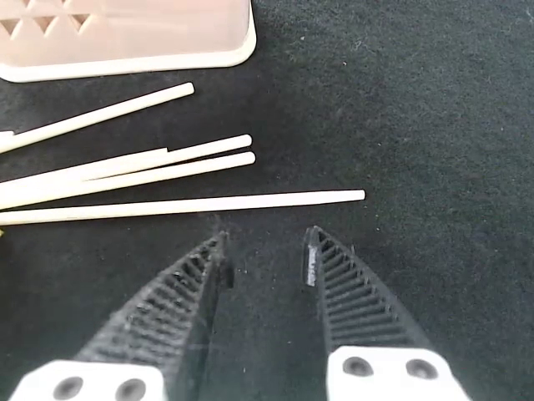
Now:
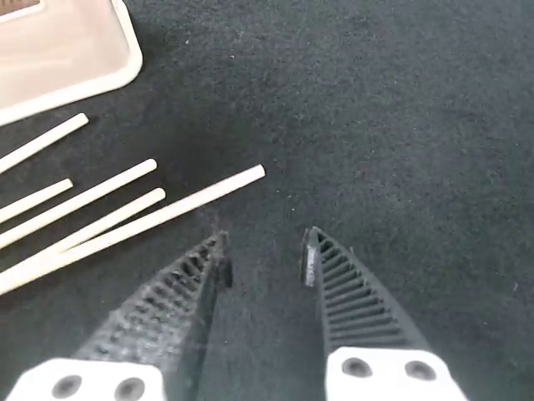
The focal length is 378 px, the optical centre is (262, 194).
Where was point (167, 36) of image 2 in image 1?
[283, 27]
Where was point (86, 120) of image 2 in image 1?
[192, 91]
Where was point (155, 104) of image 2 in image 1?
[260, 92]
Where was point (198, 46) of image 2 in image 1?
[313, 45]
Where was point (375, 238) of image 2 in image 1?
[455, 279]
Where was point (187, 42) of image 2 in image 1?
[302, 38]
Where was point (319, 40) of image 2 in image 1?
[434, 68]
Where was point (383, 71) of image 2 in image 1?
[491, 115]
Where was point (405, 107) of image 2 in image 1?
[507, 156]
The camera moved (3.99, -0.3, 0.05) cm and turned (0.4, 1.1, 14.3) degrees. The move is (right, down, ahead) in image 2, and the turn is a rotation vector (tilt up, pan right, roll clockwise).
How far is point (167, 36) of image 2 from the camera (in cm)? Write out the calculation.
In image 1: (283, 27)
Lens distortion: small
With the camera's turn undone = (283, 27) rotated by (-0.4, -1.1, -14.3) degrees = (234, 31)
Parallax in x = 234 - 167 = 67 px
Pixels from centre = 234 - 262 = -28 px
Depth = (focal length * move right - pixels from centre * move ahead) / parallax = (378 * 3.99 - (-28) * 0.05) / 67 = (1508.22 - (-1.4)) / 67 = 1509.62 / 67 = 22.5 cm
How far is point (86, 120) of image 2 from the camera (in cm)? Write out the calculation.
In image 1: (192, 91)
Lens distortion: small
With the camera's turn undone = (192, 91) rotated by (-0.4, -1.1, -14.3) degrees = (162, 115)
Parallax in x = 162 - 86 = 76 px
Pixels from centre = 162 - 262 = -100 px
Depth = (focal length * move right - pixels from centre * move ahead) / parallax = (378 * 3.99 - (-100) * 0.05) / 76 = (1508.22 - (-5)) / 76 = 1513.22 / 76 = 19.9 cm
